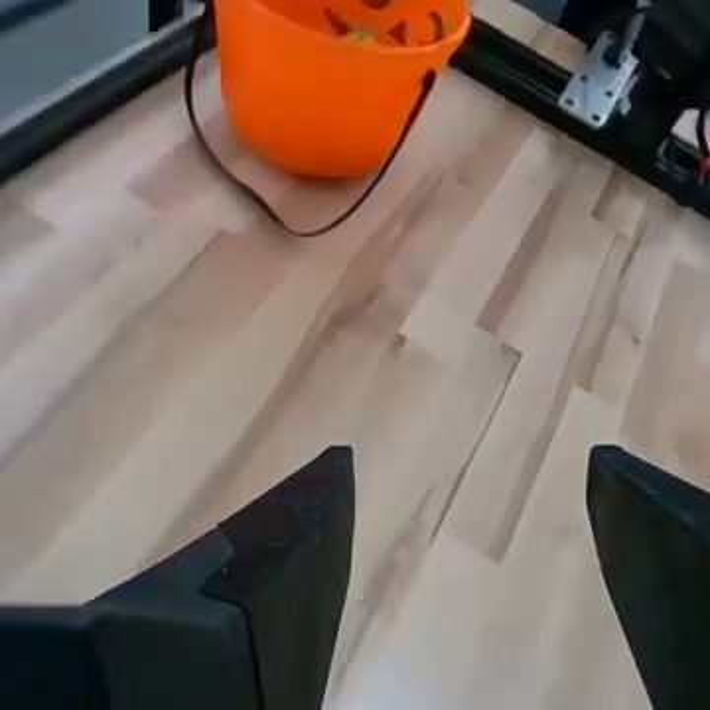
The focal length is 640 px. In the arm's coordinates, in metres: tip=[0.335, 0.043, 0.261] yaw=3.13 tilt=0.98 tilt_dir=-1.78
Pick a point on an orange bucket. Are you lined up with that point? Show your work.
Orange bucket: pixel (328, 60)
Where the gripper would land if lowered vertically: (283, 688)
Gap right in the picture ≈ -0.030 m (measured in the arm's xy plane; from this camera angle, the point appears right of the landing spot)
Gap up in the picture ≈ 0.335 m
Picture right, in the arm's axes = (cos(yaw), sin(yaw)) = (cos(3.13), sin(3.13)) = (-1.000, 0.012)
Picture up, in the arm's axes = (-sin(yaw), cos(yaw)) = (-0.012, -1.000)
Move = gap right * picture right + gap up * picture up = -0.030 * (-1.000, 0.012) + 0.335 * (-0.012, -1.000) = (0.026, -0.335) m
New position = tip + move = (0.335, 0.043) + (0.026, -0.335) = (0.361, -0.292) m
Length of the move = sqrt(0.026^2 + (-0.335)^2) = 0.336 m
Lined up (within 0.02 m)? 0.336 >= 0.02, so no
